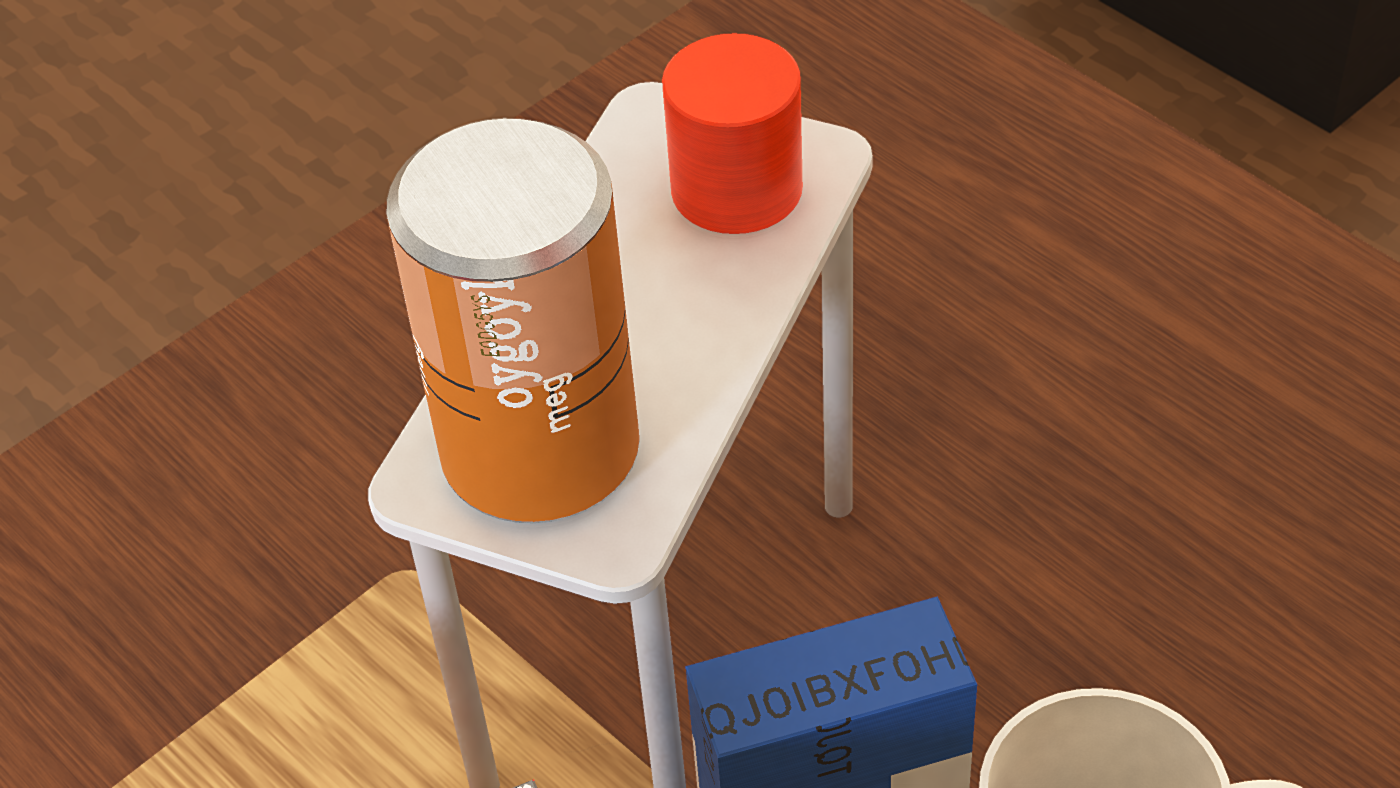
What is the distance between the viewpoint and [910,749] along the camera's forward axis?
2.427 feet

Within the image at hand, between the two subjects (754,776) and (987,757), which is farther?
(987,757)

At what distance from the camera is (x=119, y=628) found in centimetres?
96.9

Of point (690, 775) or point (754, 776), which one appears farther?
point (690, 775)

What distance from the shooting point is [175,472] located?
1023 millimetres

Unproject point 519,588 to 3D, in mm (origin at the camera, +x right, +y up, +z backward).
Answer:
(-77, -83, -972)

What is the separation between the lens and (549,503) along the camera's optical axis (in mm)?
726

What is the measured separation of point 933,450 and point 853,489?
0.041m

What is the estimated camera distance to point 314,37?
2.607m

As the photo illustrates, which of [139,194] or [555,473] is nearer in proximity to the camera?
[555,473]

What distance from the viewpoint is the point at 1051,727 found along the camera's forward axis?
844 millimetres

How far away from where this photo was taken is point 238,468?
1.022m

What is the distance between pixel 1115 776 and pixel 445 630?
0.859 feet

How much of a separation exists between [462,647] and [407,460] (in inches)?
3.94

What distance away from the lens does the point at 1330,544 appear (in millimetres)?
966

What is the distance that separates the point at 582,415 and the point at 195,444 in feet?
1.255

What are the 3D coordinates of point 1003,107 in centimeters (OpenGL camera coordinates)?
(15.2, 14.4, -114.9)

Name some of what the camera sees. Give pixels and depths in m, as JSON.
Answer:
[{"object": "can", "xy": [518, 316], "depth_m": 0.659}]
